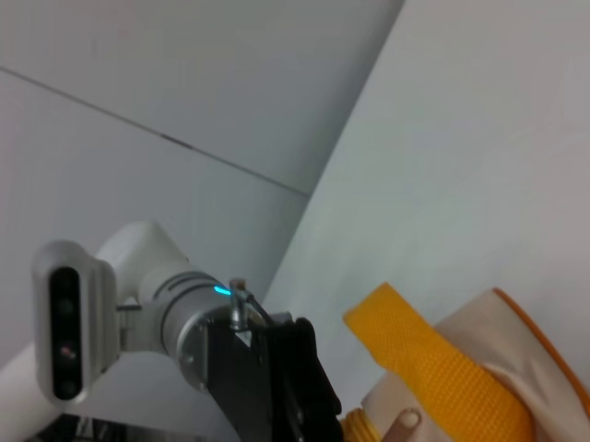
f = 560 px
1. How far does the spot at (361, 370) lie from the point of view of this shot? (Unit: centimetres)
About 55.2 centimetres
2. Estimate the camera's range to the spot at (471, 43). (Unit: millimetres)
About 575 millimetres
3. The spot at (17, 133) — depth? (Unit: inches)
About 26.3 inches
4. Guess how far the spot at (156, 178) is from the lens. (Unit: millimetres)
About 744 millimetres
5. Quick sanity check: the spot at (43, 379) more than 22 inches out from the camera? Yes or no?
No
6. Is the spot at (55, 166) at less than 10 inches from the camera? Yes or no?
No
